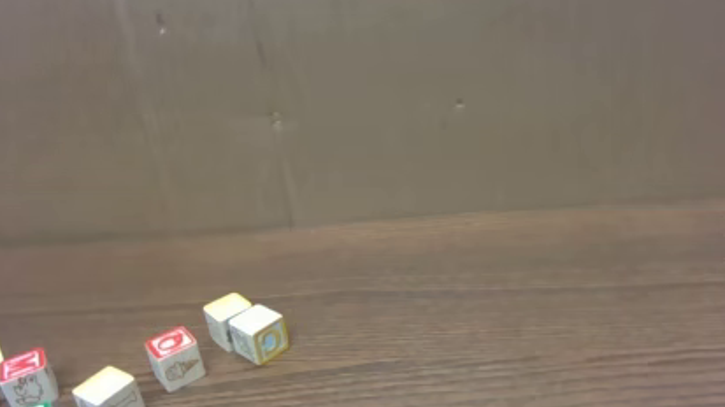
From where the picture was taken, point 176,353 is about 392 millimeters away.
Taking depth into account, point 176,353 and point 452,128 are 351 millimeters apart.
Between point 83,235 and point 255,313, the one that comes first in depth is point 255,313.
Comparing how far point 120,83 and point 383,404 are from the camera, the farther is point 120,83.
